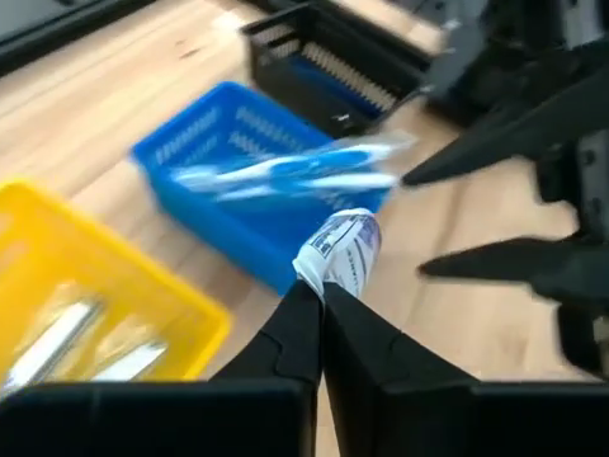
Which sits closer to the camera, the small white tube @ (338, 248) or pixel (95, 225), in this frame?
the small white tube @ (338, 248)
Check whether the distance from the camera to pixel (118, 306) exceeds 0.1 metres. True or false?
true
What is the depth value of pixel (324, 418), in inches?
10.1 inches
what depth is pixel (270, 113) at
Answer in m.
0.324 metres
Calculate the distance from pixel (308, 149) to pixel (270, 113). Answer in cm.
4.1 centimetres
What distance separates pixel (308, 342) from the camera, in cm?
7.2 centimetres
